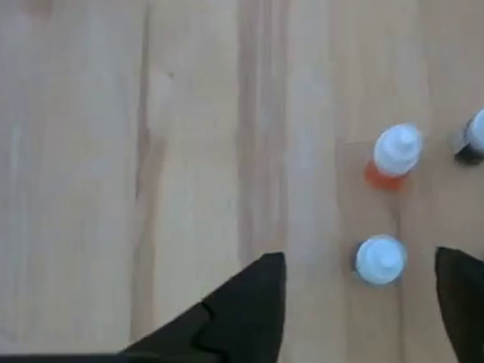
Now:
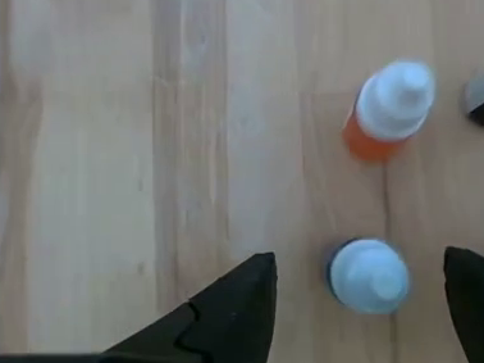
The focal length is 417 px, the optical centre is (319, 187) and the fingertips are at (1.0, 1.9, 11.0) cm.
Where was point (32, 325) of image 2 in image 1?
[158, 293]
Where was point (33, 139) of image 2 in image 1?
[160, 171]
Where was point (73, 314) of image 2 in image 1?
[185, 287]
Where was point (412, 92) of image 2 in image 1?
[406, 146]
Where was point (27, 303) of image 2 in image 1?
[155, 278]
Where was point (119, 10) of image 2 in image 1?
[216, 88]
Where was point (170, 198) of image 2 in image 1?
[248, 212]
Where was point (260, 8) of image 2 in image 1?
[310, 84]
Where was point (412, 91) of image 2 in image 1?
[406, 145]
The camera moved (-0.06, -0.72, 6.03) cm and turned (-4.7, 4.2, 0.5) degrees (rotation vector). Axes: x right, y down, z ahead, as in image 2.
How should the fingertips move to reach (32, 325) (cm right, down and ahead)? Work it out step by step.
In image 1: (158, 293)
Lens distortion: small
Corrected for the turn = (158, 293) rotated by (4.7, -4.2, -0.5) degrees = (126, 262)
Shift in x = 126 - 32 = 94 px
Pixels from centre = 126 - 319 = -193 px
Depth = (focal length * move right - pixels from centre * move ahead) / shift = (417 * (-0.06) - (-193) * 6.03) / 94 = (-25.02 - (-1163.79)) / 94 = 1138.77 / 94 = 12.1 cm
Right of the camera ≈ -8.5 cm
Down from the camera ≈ 4.0 cm
From the fingertips = (right, down, depth) - fingertips = (-8.5, 4.0, 12.1) - (1.0, 1.9, 11.0) = (-9.5, 2.1, 1.1) cm
Between the fingers? no
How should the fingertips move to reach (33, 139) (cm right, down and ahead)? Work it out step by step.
In image 1: (160, 171)
Lens distortion: small
Corrected for the turn = (160, 171) rotated by (4.7, -4.2, -0.5) degrees = (122, 137)
Shift in x = 122 - 33 = 89 px
Pixels from centre = 122 - 319 = -197 px
Depth = (focal length * move right - pixels from centre * move ahead) / shift = (417 * (-0.06) - (-197) * 6.03) / 89 = (-25.02 - (-1187.91)) / 89 = 1162.89 / 89 = 13.1 cm
Right of the camera = (x - centre x) * depth / focal length = (33 - 319) * 13.1 / 417 = -9.0 cm
Down from the camera = (y - centre y) * depth / focal length = (139 - 187) * 13.1 / 417 = -1.5 cm
From the fingertips = (right, down, depth) - fingertips = (-9.0, -1.5, 13.1) - (1.0, 1.9, 11.0) = (-10.0, -3.4, 2.1) cm
Between the fingers? no
